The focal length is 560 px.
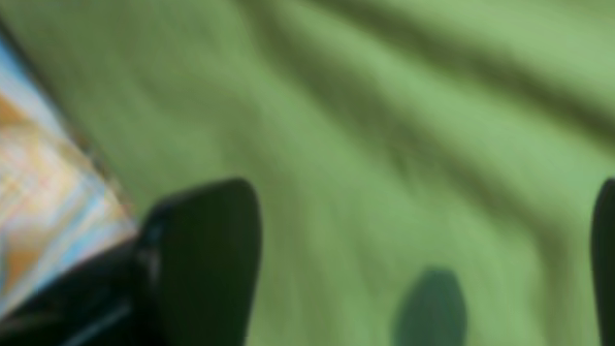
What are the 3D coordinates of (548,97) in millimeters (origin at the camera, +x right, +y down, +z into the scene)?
(107, -35, 240)

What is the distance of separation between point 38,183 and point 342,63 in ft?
0.389

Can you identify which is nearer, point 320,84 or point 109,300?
point 109,300

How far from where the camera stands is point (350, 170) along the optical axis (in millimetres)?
229

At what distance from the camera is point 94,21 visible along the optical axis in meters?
0.242

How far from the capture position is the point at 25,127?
0.755ft

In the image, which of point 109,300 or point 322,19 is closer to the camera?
point 109,300

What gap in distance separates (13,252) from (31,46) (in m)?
0.075

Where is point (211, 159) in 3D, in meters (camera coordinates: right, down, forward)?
(-0.034, -0.004, 0.228)

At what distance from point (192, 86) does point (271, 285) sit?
3.22 inches

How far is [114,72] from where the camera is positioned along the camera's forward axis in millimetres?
236

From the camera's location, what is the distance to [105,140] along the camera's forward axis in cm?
22.9

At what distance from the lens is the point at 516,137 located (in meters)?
0.234

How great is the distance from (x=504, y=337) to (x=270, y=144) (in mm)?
120

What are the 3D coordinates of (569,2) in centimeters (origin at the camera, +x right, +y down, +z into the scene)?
(12.1, -8.1, 25.4)

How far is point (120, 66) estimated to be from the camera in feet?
0.778

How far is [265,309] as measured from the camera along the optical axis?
0.213m

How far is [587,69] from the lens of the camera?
24.4 centimetres

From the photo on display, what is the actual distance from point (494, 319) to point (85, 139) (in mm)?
167
